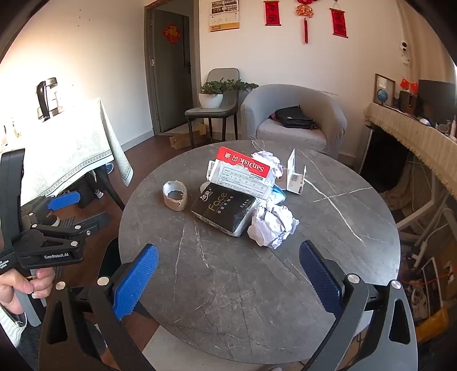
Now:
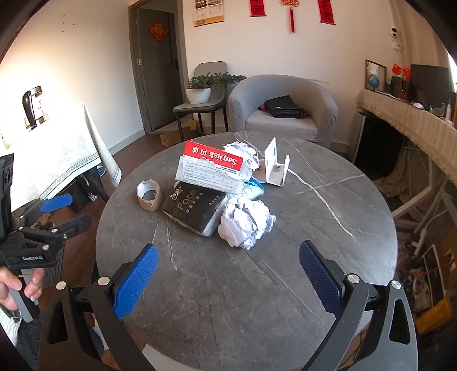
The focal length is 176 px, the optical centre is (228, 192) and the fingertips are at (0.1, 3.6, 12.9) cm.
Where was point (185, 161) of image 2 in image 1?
[222, 165]
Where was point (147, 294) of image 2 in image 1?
[178, 290]
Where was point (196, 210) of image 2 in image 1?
[228, 211]
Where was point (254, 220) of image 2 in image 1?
[282, 222]
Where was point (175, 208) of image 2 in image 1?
[206, 209]
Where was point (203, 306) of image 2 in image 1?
[235, 300]
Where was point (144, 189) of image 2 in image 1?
[169, 189]
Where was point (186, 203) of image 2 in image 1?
[217, 205]
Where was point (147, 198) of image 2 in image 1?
[174, 198]
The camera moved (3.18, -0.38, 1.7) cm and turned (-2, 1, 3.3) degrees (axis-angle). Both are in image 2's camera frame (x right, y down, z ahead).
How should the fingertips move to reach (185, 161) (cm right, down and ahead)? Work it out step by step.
In image 1: (222, 165)
Lens distortion: small
With the camera's turn undone = (222, 165) rotated by (2, -1, -3.3) degrees = (217, 159)
Shift in x = 217 − 185 = 32 px
Pixels from centre = 217 − 228 = -11 px
Depth = (focal length × move right − pixels from centre × move ahead) ÷ shift = (176 × 3.18 − (-11) × 1.7) ÷ 32 = (559.68 − (-18.7)) ÷ 32 = 578.38 ÷ 32 = 18.1 cm
Right of the camera = (x − centre x) × depth ÷ focal length = (185 − 228) × 18.1 ÷ 176 = -4.4 cm
Down from the camera = (y − centre y) × depth ÷ focal length = (161 − 192) × 18.1 ÷ 176 = -3.2 cm
From the fingertips = (right, down, depth) − fingertips = (-4.4, -3.2, 18.1) − (0.1, 3.6, 12.9) = (-4.5, -6.8, 5.2) cm
Between the fingers? no
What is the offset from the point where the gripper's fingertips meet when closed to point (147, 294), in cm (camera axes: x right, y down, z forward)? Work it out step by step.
In image 1: (178, 290)
Lens distortion: too large to triangulate
Estimated depth ≈ 13.8 cm
Right of the camera ≈ -7.9 cm
Down from the camera ≈ 10.0 cm
From the fingertips = (right, down, depth) − fingertips = (-7.9, 10.0, 13.8) − (0.1, 3.6, 12.9) = (-8.0, 6.4, 0.9) cm
Between the fingers? no
